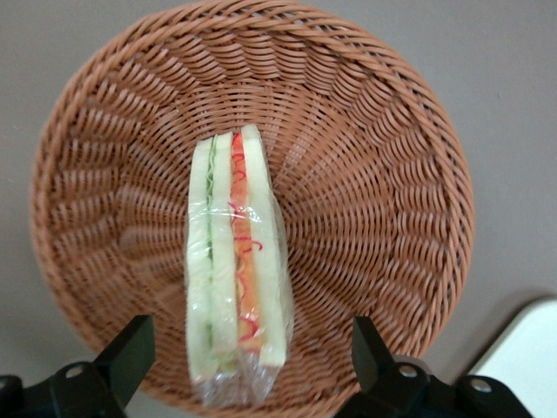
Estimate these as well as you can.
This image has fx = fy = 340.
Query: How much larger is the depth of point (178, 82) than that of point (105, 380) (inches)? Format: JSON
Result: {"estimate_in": 4.7}
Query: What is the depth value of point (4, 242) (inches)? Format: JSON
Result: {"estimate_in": 11.4}
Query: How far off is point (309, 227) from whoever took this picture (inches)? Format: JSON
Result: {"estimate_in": 10.3}
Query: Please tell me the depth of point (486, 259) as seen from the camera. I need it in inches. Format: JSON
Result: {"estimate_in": 10.8}
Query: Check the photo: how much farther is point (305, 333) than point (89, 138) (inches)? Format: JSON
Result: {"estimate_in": 2.4}
